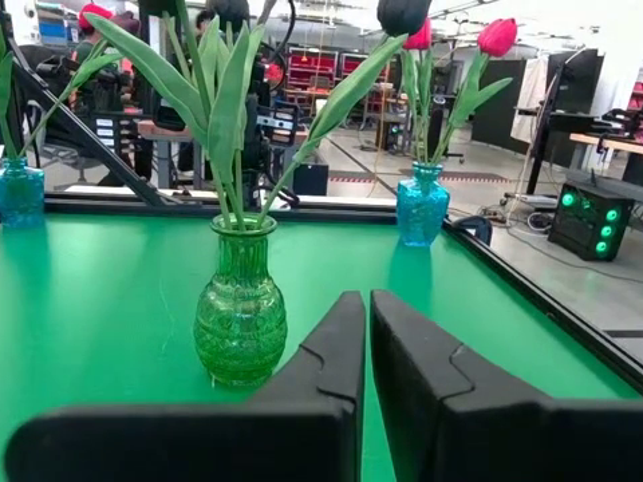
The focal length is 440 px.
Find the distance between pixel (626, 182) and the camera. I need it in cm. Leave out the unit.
329.1
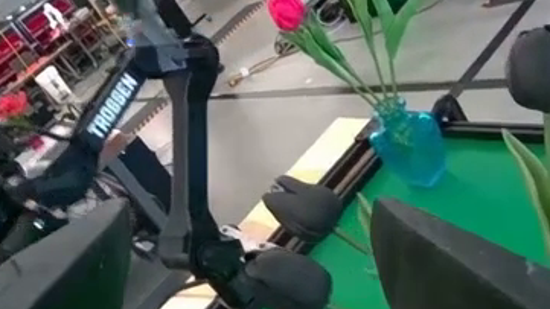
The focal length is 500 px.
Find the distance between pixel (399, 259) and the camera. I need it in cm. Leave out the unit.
10.0
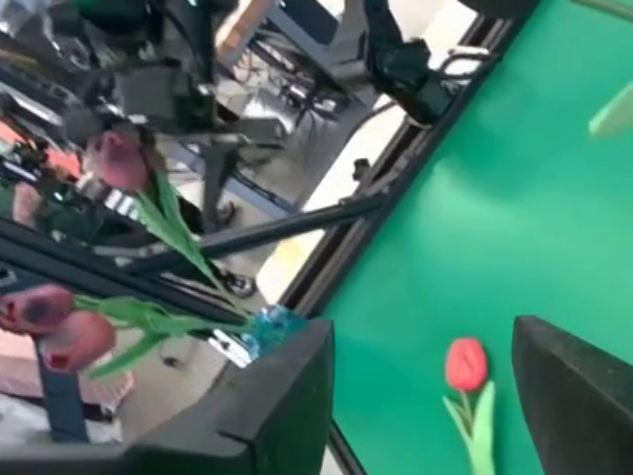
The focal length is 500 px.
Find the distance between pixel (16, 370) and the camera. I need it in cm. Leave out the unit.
250.3
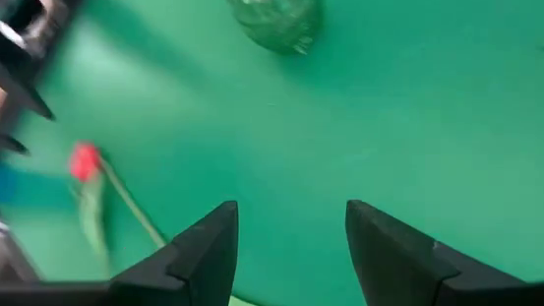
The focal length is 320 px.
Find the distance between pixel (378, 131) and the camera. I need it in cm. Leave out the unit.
24.1
